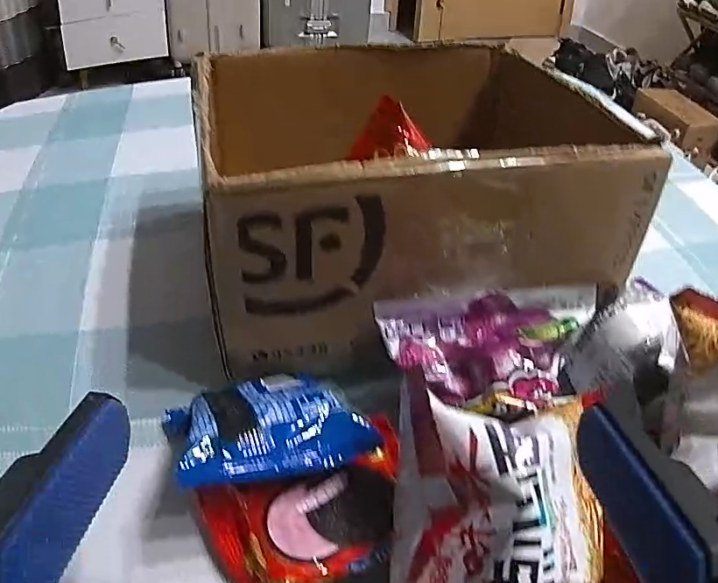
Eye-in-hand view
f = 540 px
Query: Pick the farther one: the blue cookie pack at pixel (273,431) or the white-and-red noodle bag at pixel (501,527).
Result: blue cookie pack
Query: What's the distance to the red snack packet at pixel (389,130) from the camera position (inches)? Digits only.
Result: 14.1
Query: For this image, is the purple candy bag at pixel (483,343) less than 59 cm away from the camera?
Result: yes
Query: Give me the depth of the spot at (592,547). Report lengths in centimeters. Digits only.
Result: 18.5
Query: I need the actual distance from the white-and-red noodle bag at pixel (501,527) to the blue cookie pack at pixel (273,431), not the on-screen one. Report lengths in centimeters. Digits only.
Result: 10.0
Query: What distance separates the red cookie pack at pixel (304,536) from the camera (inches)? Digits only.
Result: 8.4
